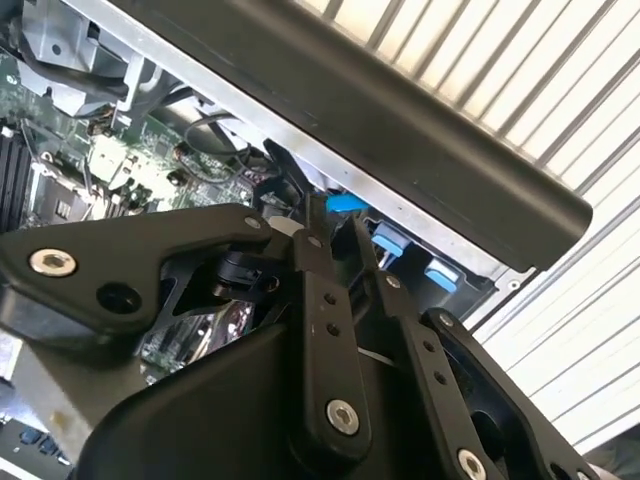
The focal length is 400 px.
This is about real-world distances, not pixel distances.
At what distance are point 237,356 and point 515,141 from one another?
293 millimetres

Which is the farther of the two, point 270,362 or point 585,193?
point 585,193

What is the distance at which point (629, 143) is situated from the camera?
28.5 cm

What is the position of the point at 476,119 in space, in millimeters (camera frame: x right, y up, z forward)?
(118, 89, 296)

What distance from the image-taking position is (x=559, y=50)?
266mm

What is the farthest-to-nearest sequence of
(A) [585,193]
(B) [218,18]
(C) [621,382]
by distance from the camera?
(C) [621,382], (A) [585,193], (B) [218,18]

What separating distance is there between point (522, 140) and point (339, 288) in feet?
0.861

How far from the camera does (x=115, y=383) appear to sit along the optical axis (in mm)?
67

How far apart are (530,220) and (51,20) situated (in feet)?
0.956

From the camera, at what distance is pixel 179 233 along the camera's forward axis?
3.59 inches

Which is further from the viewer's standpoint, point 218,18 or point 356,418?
point 218,18

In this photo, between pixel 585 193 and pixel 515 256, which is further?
pixel 585 193

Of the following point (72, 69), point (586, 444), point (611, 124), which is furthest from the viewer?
point (586, 444)

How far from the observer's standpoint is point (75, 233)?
76mm

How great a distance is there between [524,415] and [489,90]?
25.7cm

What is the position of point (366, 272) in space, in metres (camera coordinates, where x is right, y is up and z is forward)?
(0.015, -0.011, 0.127)

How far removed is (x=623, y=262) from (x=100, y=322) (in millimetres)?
385

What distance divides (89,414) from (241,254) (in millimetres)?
50

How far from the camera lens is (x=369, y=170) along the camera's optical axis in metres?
0.166

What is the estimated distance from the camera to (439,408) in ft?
0.247

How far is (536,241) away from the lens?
0.534 ft

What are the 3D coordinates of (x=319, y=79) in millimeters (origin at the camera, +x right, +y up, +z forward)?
(0, 62, 155)

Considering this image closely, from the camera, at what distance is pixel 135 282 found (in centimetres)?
7.3
